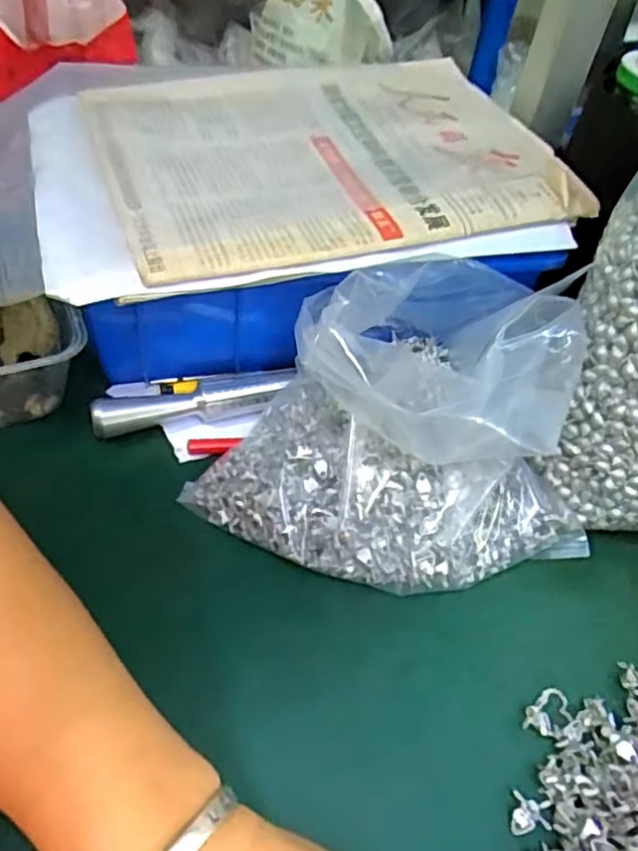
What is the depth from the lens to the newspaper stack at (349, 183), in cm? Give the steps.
Edge pixels: (40, 268), (598, 201)
Real size across the view ≈ 34.0 cm
Apparent size = √((598 - 40)² + (268 - 201)²) = 562 px
Focal length ≈ 660 px
Depth = focal length × real size / apparent size = 660 × 34.0 / 562 = 39.9 cm
